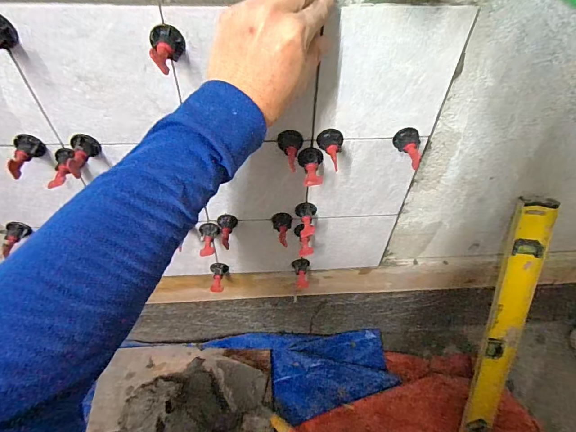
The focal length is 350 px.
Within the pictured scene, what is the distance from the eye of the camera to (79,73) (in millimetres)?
351

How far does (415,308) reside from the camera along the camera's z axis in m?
0.87

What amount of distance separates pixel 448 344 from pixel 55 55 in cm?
102.1

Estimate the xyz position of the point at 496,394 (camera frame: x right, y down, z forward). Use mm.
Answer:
(423, 363, 703)

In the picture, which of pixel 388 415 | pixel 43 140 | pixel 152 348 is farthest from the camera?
pixel 152 348

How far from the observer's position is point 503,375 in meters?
0.68

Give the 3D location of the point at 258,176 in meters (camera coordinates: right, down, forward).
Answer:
(-0.041, -0.055, 0.479)

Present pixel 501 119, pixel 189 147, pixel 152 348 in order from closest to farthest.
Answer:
pixel 189 147
pixel 501 119
pixel 152 348

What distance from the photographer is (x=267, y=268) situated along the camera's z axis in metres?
0.63

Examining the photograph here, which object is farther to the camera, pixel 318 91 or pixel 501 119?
pixel 501 119

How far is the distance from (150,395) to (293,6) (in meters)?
0.83

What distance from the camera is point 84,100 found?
1.227 feet

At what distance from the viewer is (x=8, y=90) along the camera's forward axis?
1.186 feet

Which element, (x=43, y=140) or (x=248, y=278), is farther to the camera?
(x=248, y=278)

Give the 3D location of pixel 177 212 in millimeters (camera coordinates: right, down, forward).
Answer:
(-77, -3, 240)

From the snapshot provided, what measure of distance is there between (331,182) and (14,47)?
376mm

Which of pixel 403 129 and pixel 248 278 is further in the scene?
pixel 248 278

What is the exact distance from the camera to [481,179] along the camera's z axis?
536 millimetres

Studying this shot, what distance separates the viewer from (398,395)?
83.3 centimetres

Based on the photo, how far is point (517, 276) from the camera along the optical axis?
60.4cm

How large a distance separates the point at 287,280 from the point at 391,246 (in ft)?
0.68

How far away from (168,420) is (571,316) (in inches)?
41.59

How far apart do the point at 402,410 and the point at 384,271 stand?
387 millimetres
